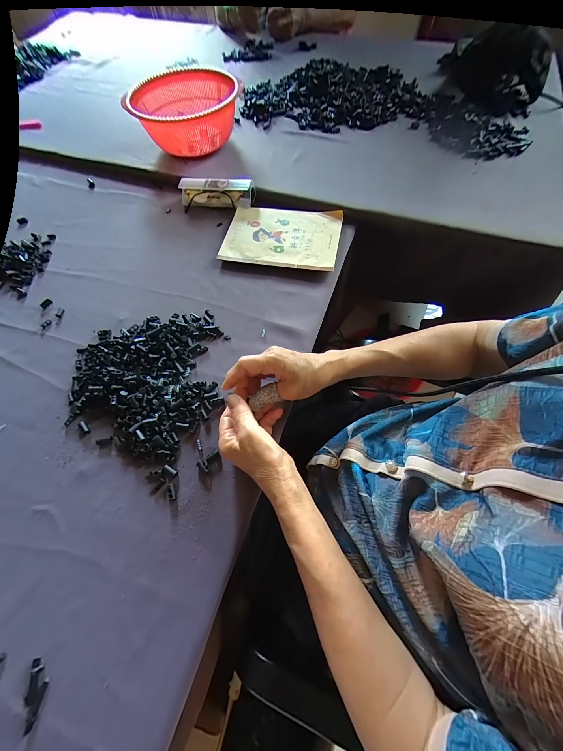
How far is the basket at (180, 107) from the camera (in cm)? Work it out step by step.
Edges: (121, 104), (235, 104)
Physical size ≈ 25.5 cm
Apparent size = 235 - 121 = 114 px
Focal length ≈ 250 px
Depth = focal length · physical size / apparent size = 250 · 25.5 / 114 = 55.9 cm
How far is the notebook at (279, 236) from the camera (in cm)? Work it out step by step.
Edges: (226, 232), (339, 242)
Physical size ≈ 20.7 cm
Apparent size = √((339 - 226)² + (242 - 232)²) = 113 px
Depth = focal length · physical size / apparent size = 250 · 20.7 / 113 = 45.8 cm
